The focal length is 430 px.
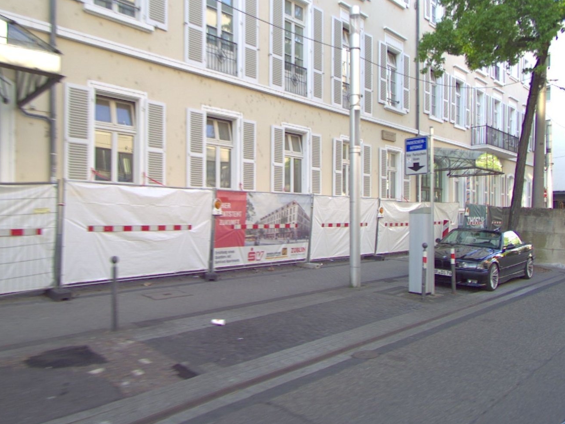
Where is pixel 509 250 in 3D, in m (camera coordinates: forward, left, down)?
(10.59, -5.14, 0.86)

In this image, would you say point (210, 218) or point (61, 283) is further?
point (210, 218)

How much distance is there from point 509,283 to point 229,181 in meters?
7.10

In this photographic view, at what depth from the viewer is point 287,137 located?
1329cm

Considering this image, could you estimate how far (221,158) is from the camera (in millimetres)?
11221

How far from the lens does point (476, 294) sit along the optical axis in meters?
9.13

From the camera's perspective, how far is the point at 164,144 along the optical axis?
965 cm

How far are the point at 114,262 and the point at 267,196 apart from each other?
5.93m

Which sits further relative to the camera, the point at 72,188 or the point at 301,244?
the point at 301,244

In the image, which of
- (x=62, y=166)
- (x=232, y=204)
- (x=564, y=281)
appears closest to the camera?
(x=62, y=166)

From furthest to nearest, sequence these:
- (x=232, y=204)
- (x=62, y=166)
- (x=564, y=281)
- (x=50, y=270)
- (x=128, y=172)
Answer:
1. (x=564, y=281)
2. (x=232, y=204)
3. (x=128, y=172)
4. (x=62, y=166)
5. (x=50, y=270)

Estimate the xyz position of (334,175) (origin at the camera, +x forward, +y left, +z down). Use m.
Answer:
(14.50, -1.66, -1.15)

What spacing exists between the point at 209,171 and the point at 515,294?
7.22 metres

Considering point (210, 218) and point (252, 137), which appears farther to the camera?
point (252, 137)

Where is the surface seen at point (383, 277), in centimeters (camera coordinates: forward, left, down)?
(1079, -241, 153)

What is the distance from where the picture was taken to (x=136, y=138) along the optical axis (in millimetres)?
9315

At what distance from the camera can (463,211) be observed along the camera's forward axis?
22615 millimetres

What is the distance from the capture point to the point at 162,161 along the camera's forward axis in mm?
9605

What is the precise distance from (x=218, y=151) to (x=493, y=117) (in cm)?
1963

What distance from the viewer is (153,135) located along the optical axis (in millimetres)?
9404

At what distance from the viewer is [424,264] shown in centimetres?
862

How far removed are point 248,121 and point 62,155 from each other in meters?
5.13

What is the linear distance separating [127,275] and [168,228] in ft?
4.07
